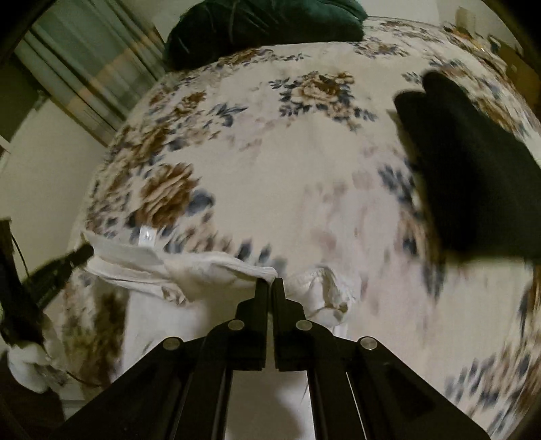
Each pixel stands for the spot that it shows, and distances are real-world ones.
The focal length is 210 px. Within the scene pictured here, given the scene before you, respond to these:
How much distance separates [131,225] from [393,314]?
54.4 centimetres

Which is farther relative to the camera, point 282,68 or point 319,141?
point 282,68

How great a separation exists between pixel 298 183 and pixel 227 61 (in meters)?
0.710

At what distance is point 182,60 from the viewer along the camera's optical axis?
2.338 ft

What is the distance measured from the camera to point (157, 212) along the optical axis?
1.326 feet

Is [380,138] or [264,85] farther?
[264,85]

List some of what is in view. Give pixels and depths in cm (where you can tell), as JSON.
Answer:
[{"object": "dark garment", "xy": [473, 176]}, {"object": "floral bedspread", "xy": [304, 169], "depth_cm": 33.5}]

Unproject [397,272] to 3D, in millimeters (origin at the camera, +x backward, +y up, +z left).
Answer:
(-234, -57, -170)

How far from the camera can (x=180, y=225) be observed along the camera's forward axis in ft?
1.214

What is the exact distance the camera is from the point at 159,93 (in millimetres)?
721

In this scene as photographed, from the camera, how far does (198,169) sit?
413 millimetres

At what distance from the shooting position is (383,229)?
0.261 meters

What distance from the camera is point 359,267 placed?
0.251 metres

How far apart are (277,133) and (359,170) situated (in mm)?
181

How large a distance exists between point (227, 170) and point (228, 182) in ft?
0.097

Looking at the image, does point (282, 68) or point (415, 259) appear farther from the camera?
point (282, 68)

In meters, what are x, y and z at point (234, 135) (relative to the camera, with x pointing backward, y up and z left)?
(-0.420, 0.202, 0.073)

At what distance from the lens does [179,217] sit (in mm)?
378
